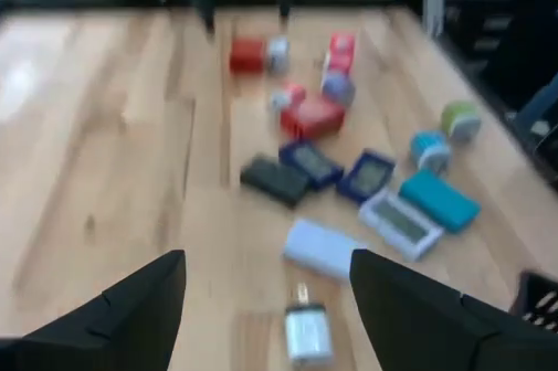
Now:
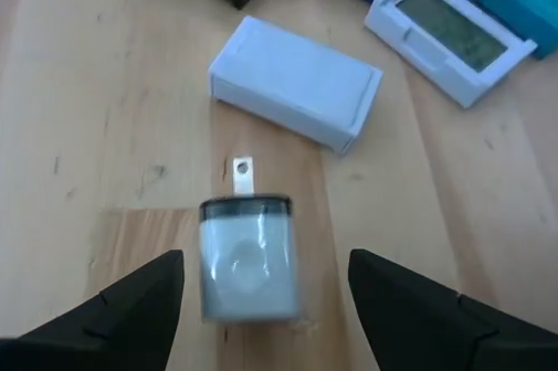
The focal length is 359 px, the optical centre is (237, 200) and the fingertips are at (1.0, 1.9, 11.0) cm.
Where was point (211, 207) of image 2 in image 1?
[294, 309]
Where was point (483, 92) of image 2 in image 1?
[418, 255]
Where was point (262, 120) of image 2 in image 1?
[309, 271]
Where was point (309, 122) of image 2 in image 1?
[333, 270]
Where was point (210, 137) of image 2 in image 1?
[283, 277]
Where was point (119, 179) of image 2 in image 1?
[242, 298]
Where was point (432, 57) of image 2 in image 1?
[392, 237]
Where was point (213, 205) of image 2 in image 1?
[295, 308]
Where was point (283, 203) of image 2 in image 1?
[322, 307]
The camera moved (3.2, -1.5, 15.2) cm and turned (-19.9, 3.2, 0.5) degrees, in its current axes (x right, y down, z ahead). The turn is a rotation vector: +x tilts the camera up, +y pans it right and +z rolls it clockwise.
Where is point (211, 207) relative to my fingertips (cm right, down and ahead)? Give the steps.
Same point in image 1: (294, 309)
Lens distortion: small
With the camera's turn undone = (294, 309) rotated by (19.9, -3.2, -0.5) degrees = (272, 180)
Disparity in x = 272 − 211 = 61 px
Pixels from centre = 272 − 237 = 35 px
Depth = (focal length × move right − pixels from centre × move ahead) ÷ disparity = (359 × 3.2 − 35 × 15.2) ÷ 61 = (1148.8 − 532) ÷ 61 = 616.8 ÷ 61 = 10.1 cm
Right of the camera = (x − centre x) × depth ÷ focal length = (211 − 237) × 10.1 ÷ 359 = -0.7 cm
Down from the camera = (y − centre y) × depth ÷ focal length = (207 − 200) × 10.1 ÷ 359 = 0.2 cm
From the fingertips = (right, down, depth) − fingertips = (-0.7, 0.2, 10.1) − (1.0, 1.9, 11.0) = (-1.7, -1.7, -0.9) cm
Would the fingertips close on that exact spot? no
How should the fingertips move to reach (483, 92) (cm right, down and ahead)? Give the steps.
Same point in image 1: (418, 255)
Lens distortion: small
With the camera's turn undone = (418, 255) rotated by (19.9, -3.2, -0.5) degrees = (395, 128)
Disparity in x = 395 − 483 = -88 px
Pixels from centre = 395 − 237 = 158 px
Depth = (focal length × move right − pixels from centre × move ahead) ÷ disparity = (359 × 3.2 − 158 × 15.2) ÷ (-88) = (1148.8 − 2401.6) ÷ (-88) = -1252.8 ÷ (-88) = 14.2 cm
Right of the camera ≈ 9.9 cm
Down from the camera ≈ -4.3 cm
From the fingertips = (right, down, depth) − fingertips = (9.9, -4.3, 14.2) − (1.0, 1.9, 11.0) = (8.9, -6.2, 3.2) cm
Would the fingertips close on that exact spot? no
